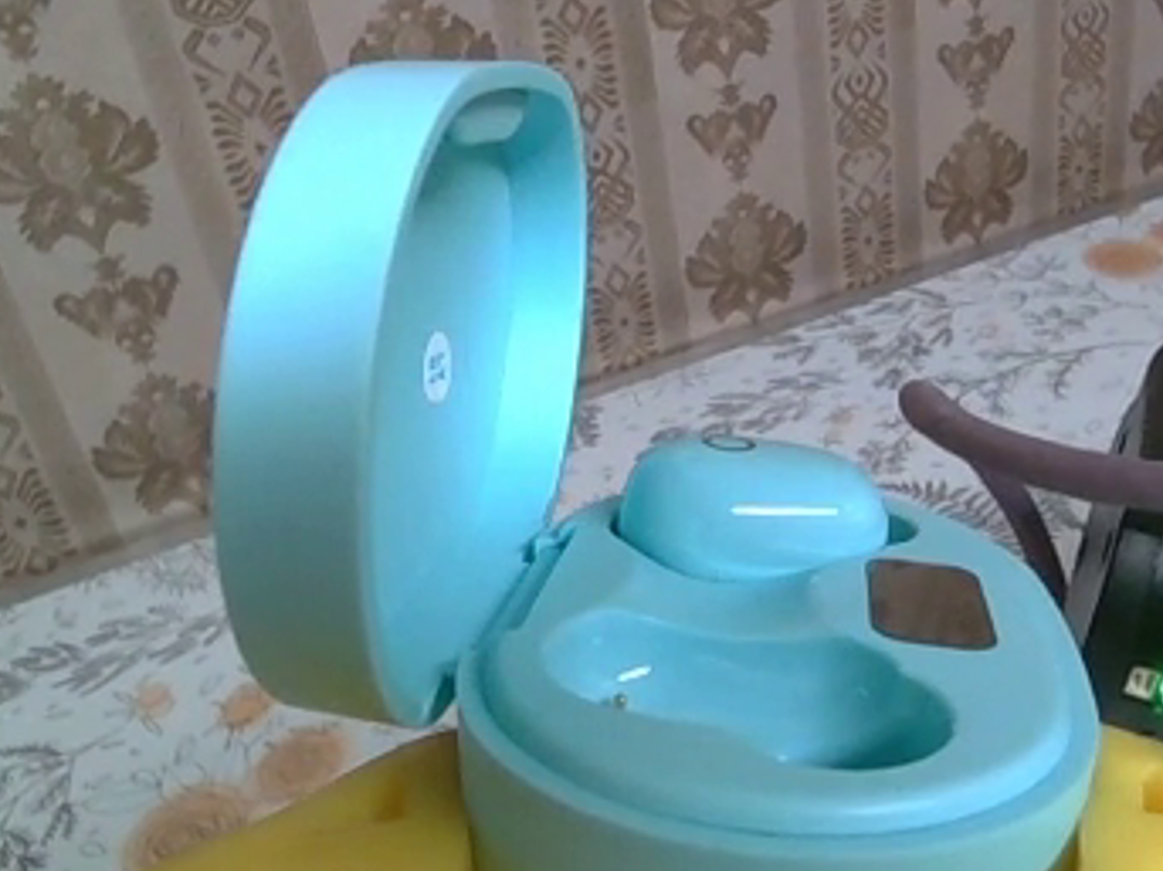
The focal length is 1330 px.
(1) wondering how long the earbud is
Give it in mm. Tell me briefly.
Solution: Around 20 millimeters long.
(2) Distance of the rounded teal plastic charging case from the lens (mm)? Tell me briefly.
Solution: It's roughly 84 millimeters from the lens.
